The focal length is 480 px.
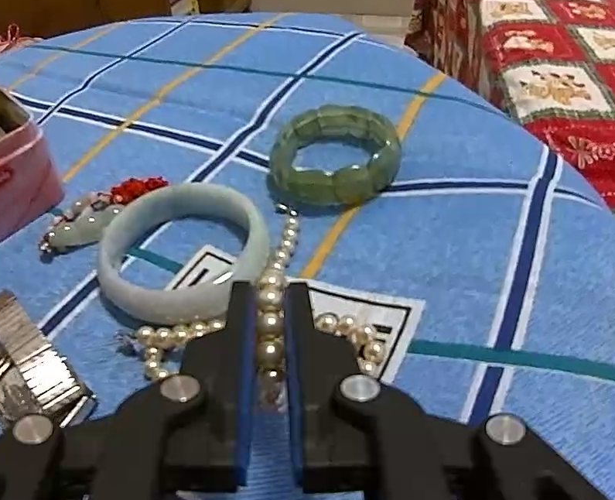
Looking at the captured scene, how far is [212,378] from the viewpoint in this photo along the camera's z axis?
85mm

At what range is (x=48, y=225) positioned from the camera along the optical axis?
21.2cm

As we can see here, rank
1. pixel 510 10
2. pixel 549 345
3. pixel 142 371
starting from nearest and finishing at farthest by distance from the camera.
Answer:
1. pixel 549 345
2. pixel 142 371
3. pixel 510 10

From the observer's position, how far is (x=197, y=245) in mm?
201

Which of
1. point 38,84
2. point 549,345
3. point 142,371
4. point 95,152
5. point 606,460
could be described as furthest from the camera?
point 38,84

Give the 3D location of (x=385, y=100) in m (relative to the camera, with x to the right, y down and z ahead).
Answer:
(0.045, -0.082, 0.253)

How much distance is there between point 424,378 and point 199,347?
0.072m

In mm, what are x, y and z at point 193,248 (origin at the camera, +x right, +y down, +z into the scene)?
(-48, 0, 200)

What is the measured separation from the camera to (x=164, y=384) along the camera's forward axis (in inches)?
3.14

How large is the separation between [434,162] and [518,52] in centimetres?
23.2

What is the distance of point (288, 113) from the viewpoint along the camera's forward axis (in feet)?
0.851

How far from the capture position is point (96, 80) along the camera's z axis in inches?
12.31

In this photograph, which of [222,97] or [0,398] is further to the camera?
[222,97]

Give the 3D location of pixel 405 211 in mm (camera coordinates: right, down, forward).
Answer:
(40, -15, 192)

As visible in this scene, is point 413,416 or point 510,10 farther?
point 510,10

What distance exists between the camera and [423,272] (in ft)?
0.537

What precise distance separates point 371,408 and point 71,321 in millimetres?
141

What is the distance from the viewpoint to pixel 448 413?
123 millimetres

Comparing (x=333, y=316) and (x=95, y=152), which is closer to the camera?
(x=333, y=316)

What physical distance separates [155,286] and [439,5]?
3.717 feet

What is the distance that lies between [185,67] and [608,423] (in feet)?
1.055

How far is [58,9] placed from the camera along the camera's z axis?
3.470ft

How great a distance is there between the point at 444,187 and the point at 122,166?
0.167m
